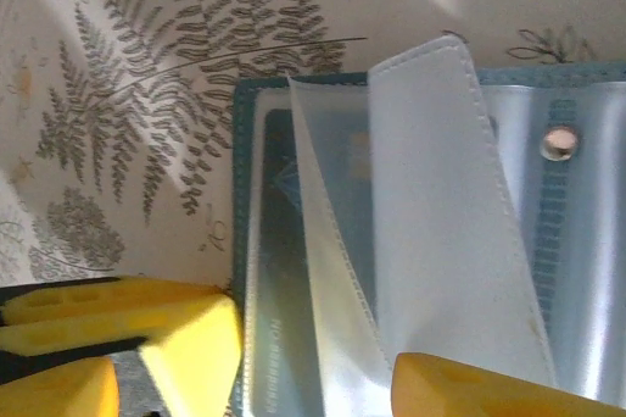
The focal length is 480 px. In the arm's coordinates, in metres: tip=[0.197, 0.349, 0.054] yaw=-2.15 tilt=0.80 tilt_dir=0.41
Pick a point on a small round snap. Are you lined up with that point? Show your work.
Small round snap: pixel (559, 140)
Where the gripper would land if lowered straight down: (320, 348)
Error right in the picture ≈ 0.047 m
Error up in the picture ≈ 0.045 m
Picture right, in the arm's axes = (cos(yaw), sin(yaw)) = (cos(-2.15), sin(-2.15)) = (-0.547, -0.837)
Picture up, in the arm's axes = (-sin(yaw), cos(yaw)) = (0.837, -0.547)
Move = error right × picture right + error up × picture up = 0.047 × (-0.547, -0.837) + 0.045 × (0.837, -0.547) = (0.012, -0.064) m
Target = tip + move = (0.197, 0.349) + (0.012, -0.064) = (0.209, 0.285) m
Distance to move = √(0.012² + (-0.064)²) = 0.065 m
Lined up (within 0.02 m)? 0.065 ≥ 0.02, so no
